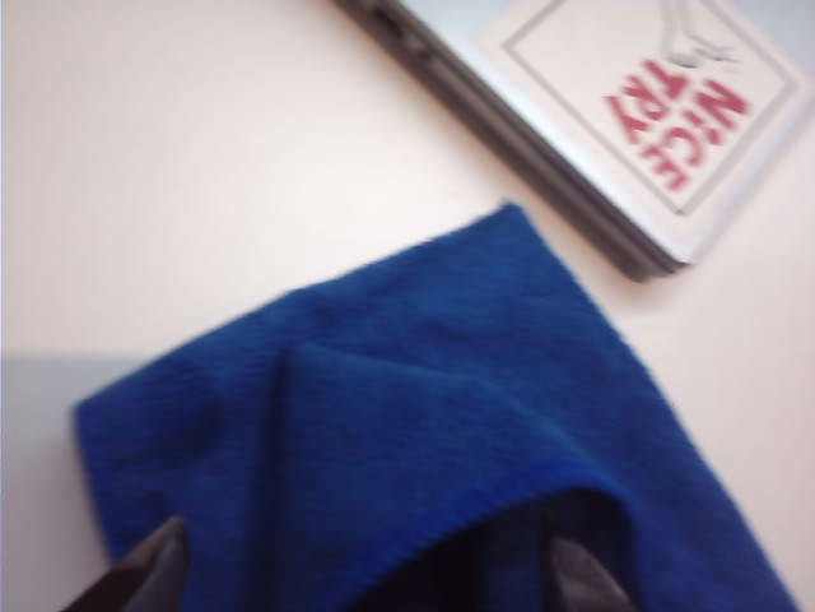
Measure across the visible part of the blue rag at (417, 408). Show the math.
True span ≈ 15.4 cm
Edge pixels: (78, 408), (669, 408)
Span in pixels = 669 - 78 = 591 px
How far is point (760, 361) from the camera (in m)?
0.195
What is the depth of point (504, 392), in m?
0.155
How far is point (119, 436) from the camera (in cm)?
13.5
